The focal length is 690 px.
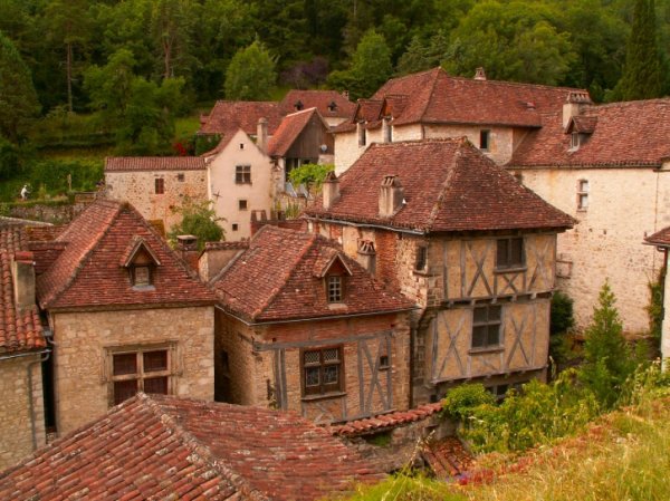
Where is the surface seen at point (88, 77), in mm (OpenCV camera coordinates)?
(-21227, -14922, 59156)

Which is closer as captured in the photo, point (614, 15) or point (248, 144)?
point (248, 144)

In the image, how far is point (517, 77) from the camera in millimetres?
54906

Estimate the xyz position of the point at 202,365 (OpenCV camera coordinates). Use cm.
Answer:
(-306, 266, 1586)

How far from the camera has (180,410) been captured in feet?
31.6

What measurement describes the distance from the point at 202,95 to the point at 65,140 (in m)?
20.2

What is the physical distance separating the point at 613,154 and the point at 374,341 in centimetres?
1318

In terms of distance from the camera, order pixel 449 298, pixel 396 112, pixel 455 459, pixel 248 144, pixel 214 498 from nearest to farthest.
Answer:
1. pixel 214 498
2. pixel 455 459
3. pixel 449 298
4. pixel 396 112
5. pixel 248 144

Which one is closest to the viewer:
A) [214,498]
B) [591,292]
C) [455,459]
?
[214,498]

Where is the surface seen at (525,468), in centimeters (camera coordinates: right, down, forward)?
(185, 211, 665)

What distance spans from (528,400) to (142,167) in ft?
116

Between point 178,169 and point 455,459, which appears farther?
point 178,169

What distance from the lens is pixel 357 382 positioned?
706 inches

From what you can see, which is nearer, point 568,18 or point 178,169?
point 178,169

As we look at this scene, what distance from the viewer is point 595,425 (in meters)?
7.71

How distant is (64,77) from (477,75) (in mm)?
46015

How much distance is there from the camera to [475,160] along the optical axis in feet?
67.2

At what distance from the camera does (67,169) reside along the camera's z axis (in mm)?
54000

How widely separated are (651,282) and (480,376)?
8.31m

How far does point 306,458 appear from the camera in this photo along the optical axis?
8906mm

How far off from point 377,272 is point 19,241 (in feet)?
32.6

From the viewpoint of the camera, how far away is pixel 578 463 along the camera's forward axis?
18.9 ft

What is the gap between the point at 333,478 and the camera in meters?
8.37
